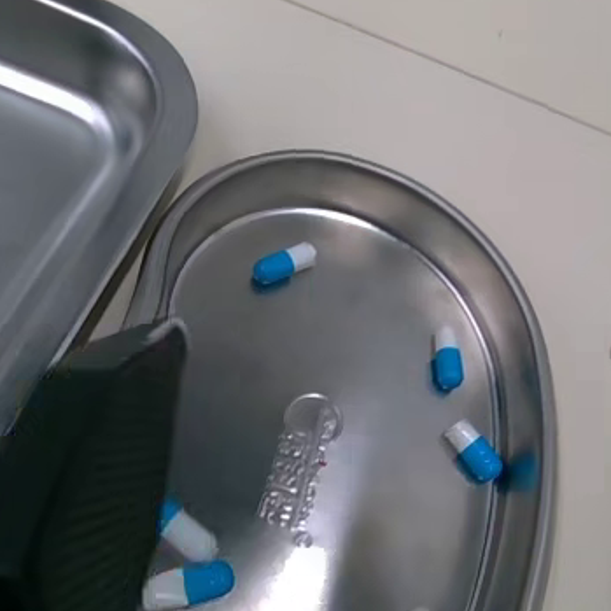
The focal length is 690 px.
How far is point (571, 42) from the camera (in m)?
0.311
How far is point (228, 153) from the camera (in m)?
0.220
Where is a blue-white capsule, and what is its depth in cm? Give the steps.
Position in the image: (478, 454)
Edge pixels: (454, 424), (493, 478)
Span in pixels = √((493 − 454)² + (478 − 424)²) = 67 px
Actual span ≈ 1.8 cm
Depth = focal length × actual span ÷ span in pixels = 690 × 1.8 ÷ 67 = 18.5 cm
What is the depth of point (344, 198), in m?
0.212
